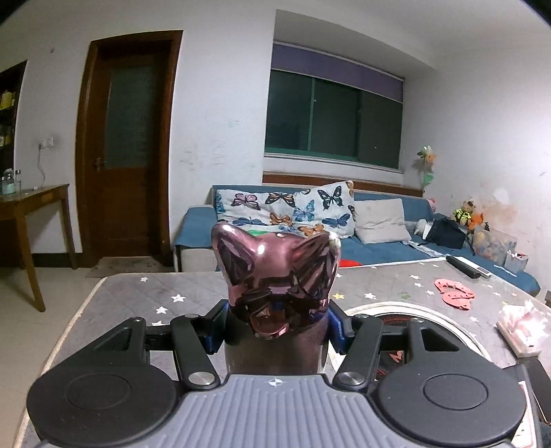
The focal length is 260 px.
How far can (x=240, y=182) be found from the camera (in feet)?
6.896

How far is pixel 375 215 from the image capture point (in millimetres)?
2260

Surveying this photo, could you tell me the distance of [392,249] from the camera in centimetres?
197.2

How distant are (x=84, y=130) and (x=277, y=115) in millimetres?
1978

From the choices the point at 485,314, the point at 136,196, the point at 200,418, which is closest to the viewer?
the point at 200,418

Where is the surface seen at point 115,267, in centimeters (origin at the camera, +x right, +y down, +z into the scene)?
(-145.1, 22.0, 199.2)

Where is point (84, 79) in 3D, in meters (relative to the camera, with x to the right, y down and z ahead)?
(-1.627, -1.386, 1.367)

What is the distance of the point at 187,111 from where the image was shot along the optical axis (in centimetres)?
178.2

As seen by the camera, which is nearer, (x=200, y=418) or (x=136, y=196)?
(x=200, y=418)

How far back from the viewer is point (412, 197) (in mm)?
2520

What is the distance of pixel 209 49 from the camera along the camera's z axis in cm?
162.5

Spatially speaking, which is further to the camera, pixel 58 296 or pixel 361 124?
pixel 361 124

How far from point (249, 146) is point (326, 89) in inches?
56.58

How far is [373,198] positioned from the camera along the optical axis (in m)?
2.384

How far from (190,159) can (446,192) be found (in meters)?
2.700

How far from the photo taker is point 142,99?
5.989ft

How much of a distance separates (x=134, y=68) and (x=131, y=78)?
0.105 metres

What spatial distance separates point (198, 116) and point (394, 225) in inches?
78.88

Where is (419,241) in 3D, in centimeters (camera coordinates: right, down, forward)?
(138.5, -1.4, 220.0)

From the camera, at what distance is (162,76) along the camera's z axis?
1798 millimetres

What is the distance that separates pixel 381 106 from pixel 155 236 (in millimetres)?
3124

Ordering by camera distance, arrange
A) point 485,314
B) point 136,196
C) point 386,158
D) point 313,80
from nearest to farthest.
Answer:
point 485,314, point 136,196, point 313,80, point 386,158

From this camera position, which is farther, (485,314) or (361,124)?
(361,124)
